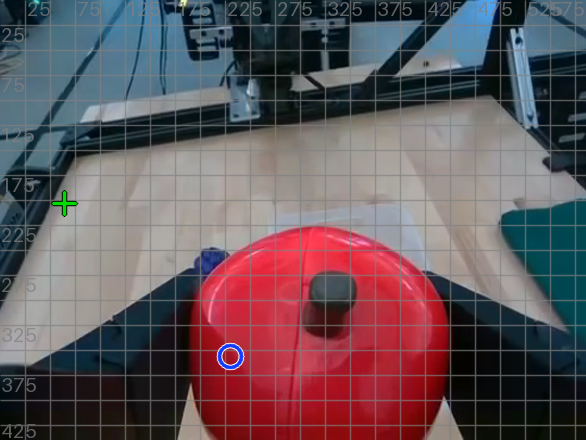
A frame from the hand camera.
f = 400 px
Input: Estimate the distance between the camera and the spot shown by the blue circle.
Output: 2.7 in
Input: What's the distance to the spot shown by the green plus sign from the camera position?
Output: 22.7 in
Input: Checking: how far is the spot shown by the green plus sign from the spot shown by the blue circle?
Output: 23.9 in
